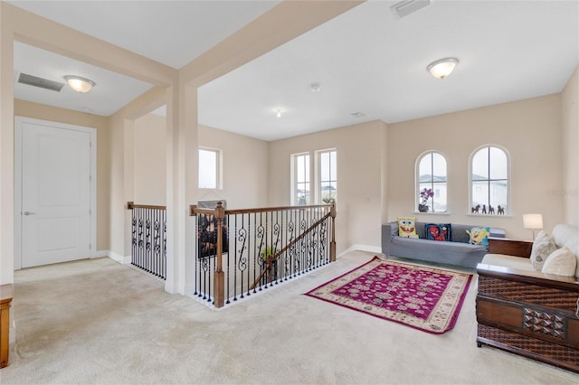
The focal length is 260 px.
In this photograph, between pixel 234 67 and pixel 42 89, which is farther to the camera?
pixel 42 89

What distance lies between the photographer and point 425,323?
2.54 meters

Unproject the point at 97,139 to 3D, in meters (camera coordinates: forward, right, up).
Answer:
(5.11, -3.72, 1.02)

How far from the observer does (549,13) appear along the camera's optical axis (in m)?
2.35

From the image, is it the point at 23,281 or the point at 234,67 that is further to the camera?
the point at 23,281

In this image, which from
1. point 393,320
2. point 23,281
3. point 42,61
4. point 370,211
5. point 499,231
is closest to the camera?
point 393,320

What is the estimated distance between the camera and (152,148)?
5.18 metres

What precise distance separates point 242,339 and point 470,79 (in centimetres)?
434

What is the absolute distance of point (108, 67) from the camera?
288 cm

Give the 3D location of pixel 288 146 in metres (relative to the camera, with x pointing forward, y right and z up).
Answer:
(7.31, -0.04, 1.26)

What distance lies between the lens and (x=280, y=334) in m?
2.32

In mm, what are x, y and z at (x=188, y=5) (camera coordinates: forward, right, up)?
(2277, -869, 1609)

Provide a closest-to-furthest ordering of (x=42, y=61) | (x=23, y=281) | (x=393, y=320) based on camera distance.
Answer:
(x=393, y=320) → (x=42, y=61) → (x=23, y=281)

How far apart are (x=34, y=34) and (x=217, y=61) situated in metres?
1.57

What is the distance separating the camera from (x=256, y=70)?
3.42 m

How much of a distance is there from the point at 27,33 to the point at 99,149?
319cm

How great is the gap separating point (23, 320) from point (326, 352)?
9.52 feet

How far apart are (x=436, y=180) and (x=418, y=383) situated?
4.55 meters

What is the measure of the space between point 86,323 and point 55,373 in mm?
773

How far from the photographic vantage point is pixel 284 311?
9.14ft

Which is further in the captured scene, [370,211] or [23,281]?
[370,211]

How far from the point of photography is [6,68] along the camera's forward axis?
2.14 meters

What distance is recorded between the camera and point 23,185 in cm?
431
